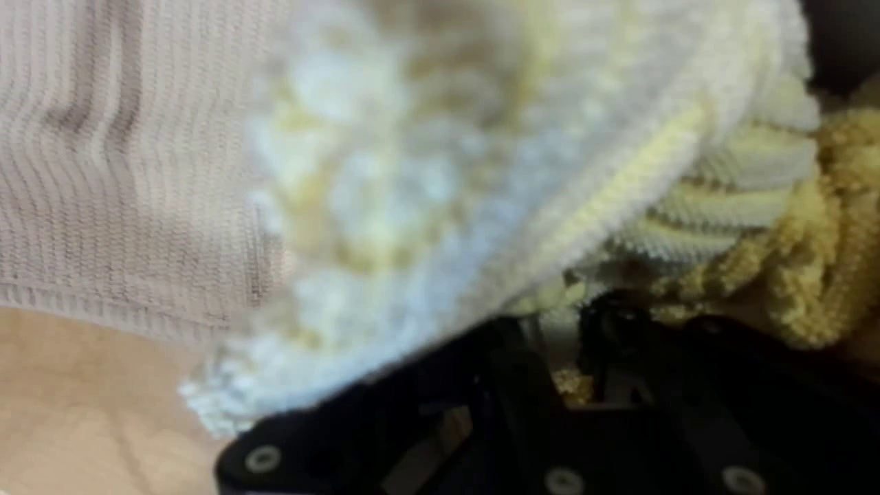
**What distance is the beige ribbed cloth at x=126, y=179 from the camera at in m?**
approx. 0.199 meters

